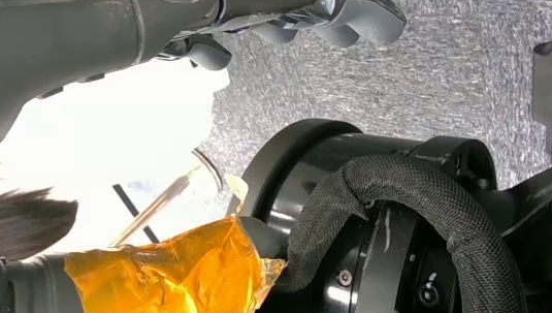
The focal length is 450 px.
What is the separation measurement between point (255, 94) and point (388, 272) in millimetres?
1404

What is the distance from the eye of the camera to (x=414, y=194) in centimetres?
14.0

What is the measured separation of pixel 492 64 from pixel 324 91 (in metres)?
0.488

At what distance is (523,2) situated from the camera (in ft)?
2.699

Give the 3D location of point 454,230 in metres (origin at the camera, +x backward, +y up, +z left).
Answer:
(-0.130, -0.022, -0.053)

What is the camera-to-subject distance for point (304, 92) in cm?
135.5

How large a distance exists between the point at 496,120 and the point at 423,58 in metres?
0.221

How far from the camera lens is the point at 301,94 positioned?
4.505 ft

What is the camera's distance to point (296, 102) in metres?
1.415

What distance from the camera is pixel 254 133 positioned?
166.8 centimetres

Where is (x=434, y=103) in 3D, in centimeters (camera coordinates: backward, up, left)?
(-108.8, 13.0, -39.2)

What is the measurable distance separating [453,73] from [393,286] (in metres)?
0.964

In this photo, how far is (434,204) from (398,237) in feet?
0.061

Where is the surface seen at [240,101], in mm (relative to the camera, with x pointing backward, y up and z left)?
(-1600, 196, 125)

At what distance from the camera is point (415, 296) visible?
0.148 metres

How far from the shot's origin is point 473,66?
0.968 m

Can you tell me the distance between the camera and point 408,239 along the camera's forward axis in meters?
0.145
